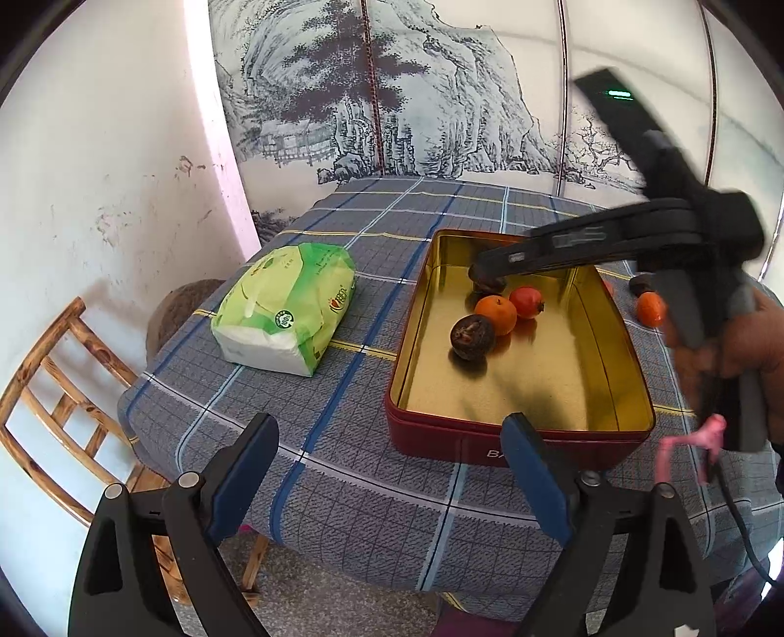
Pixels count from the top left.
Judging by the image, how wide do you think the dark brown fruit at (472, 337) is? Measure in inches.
1.4 inches
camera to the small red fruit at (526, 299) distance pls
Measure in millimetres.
254 millimetres
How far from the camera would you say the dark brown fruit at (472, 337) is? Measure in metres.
0.227 metres
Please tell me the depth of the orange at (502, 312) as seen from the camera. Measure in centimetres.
24.1 centimetres
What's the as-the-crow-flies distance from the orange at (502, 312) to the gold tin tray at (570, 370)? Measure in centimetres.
7.8 centimetres
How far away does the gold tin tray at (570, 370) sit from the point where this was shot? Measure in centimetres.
22.3 centimetres
